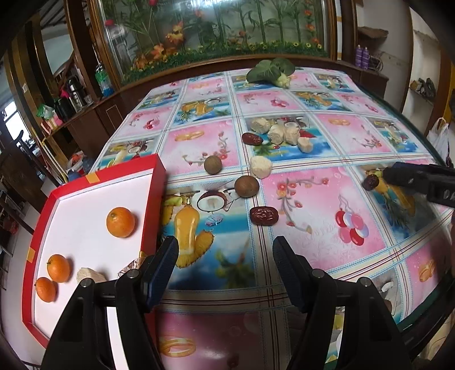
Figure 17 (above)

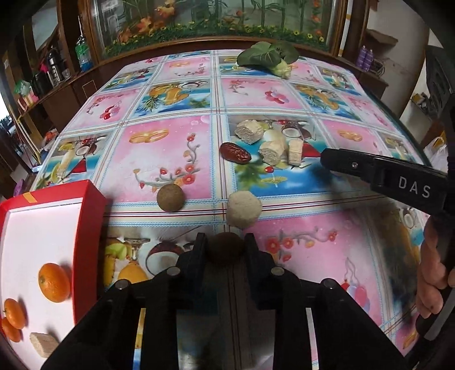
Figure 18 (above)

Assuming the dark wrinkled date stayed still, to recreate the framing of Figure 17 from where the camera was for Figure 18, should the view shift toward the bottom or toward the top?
toward the top
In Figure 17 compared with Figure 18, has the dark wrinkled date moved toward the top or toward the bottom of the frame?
toward the bottom
